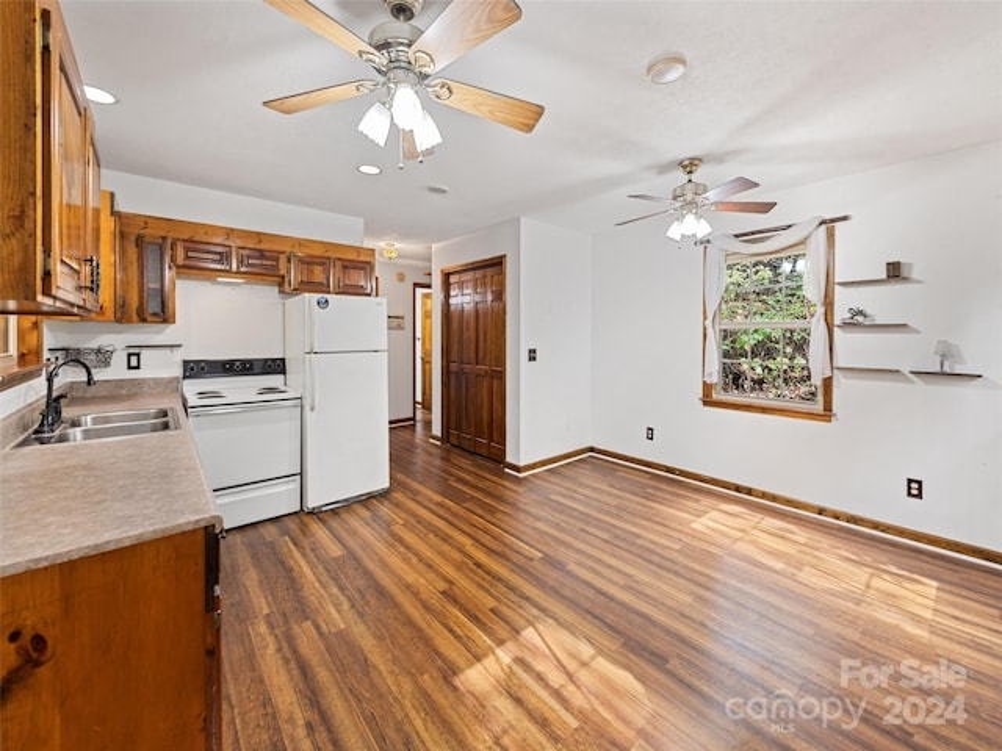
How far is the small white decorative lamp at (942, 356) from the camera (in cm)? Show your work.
Opposite edges: (942, 339), (946, 372)
Physical size: about 21.4 cm
Size in the image = sqrt((946 - 942)^2 + (372 - 339)^2) = 33 px
Focal length: about 430 px
Distance from the camera = focal length * physical size / size in the image = 430 * 21.4 / 33 = 278.8 cm
